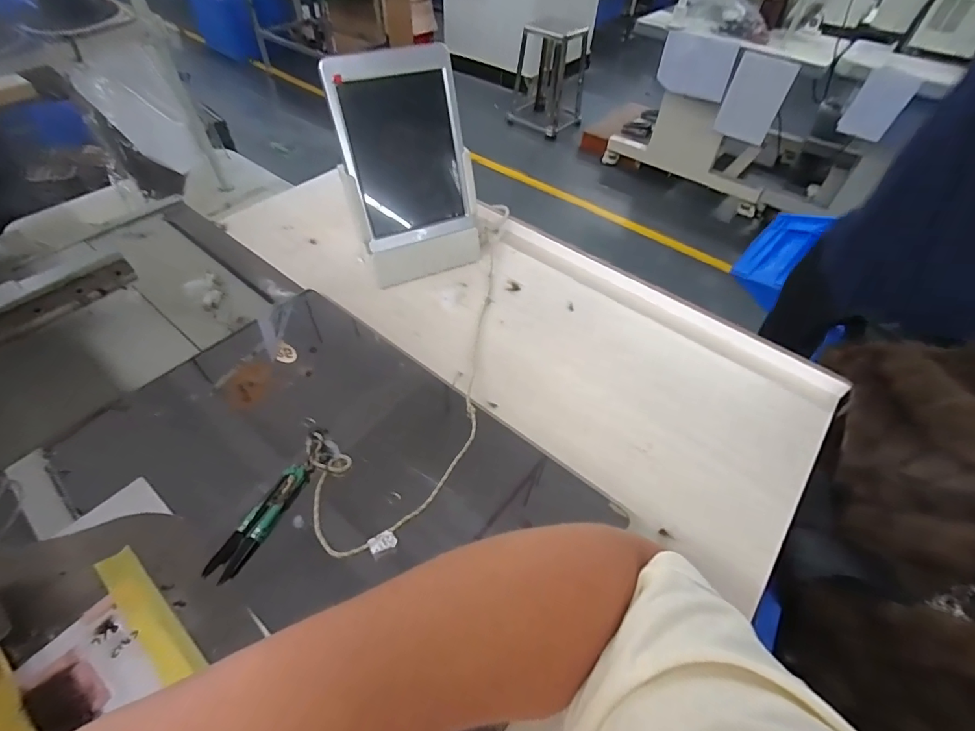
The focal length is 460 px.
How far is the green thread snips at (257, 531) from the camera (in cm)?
38.5
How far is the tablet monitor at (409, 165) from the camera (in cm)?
55.7
